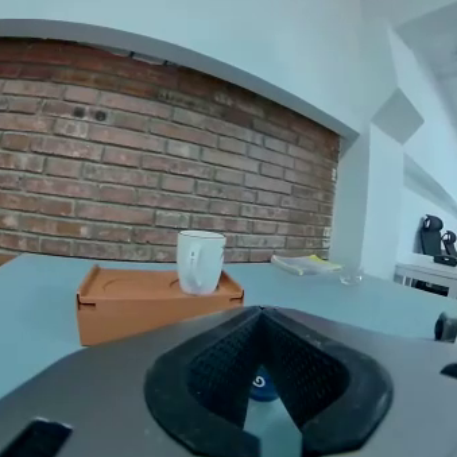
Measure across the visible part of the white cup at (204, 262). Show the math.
Real span ~ 6.8 cm
Edge pixels: (177, 262), (223, 262)
Span in pixels = 223 - 177 = 46 px
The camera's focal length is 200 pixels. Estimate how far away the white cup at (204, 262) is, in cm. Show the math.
Distance = focal length * real span / span in pixels = 200 * 6.8 / 46 = 29.6 cm
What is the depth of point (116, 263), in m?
0.54
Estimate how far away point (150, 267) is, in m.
0.56
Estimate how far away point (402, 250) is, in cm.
153.0
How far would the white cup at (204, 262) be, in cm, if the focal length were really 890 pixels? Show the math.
Distance = focal length * real span / span in pixels = 890 * 6.8 / 46 = 131.6 cm
